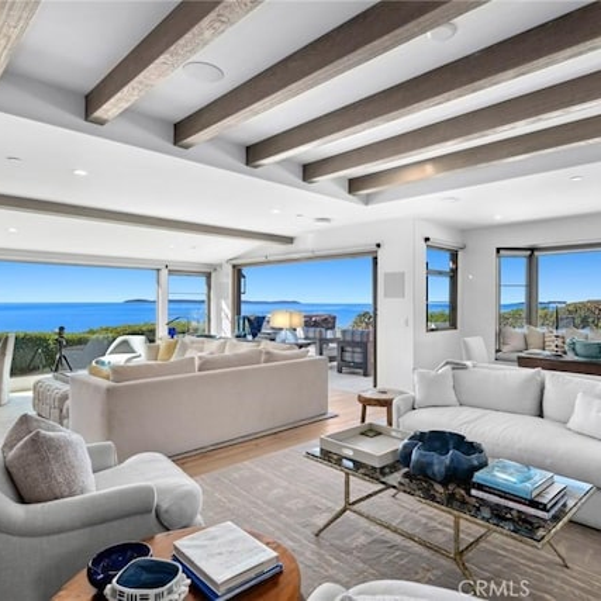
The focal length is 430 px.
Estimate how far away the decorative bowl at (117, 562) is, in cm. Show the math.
Opposite edges: (90, 584), (146, 543)
True size ≈ 20.6 cm
Size in pixels = √((146 - 90)² + (584 - 543)²) = 69 px
Distance from the camera = focal length · true size / size in pixels = 430 · 20.6 / 69 = 128.4 cm
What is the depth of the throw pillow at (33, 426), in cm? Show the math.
Opposite edges: (2, 455), (66, 429)
True size ≈ 29.1 cm
Size in pixels = √((66 - 2)² + (455 - 429)²) = 69 px
Distance from the camera = focal length · true size / size in pixels = 430 · 29.1 / 69 = 181.3 cm
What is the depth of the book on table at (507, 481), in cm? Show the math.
Opposite edges: (477, 470), (547, 486)
True size ≈ 32.1 cm
Size in pixels = √((547 - 477)² + (486 - 470)²) = 72 px
Distance from the camera = focal length · true size / size in pixels = 430 · 32.1 / 72 = 191.7 cm
